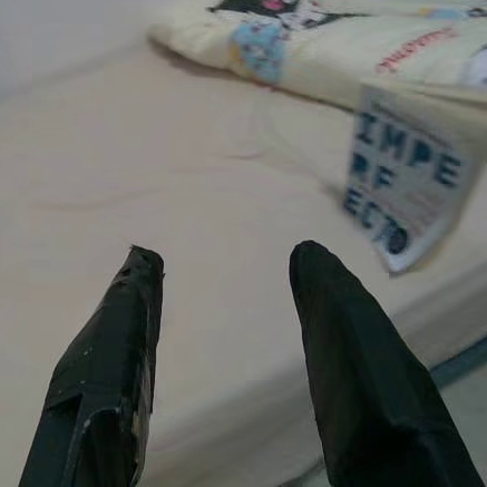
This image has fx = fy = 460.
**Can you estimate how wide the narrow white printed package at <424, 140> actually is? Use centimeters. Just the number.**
14.9

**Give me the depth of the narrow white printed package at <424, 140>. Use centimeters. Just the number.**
47.5

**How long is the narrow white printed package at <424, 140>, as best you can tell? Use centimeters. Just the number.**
21.4

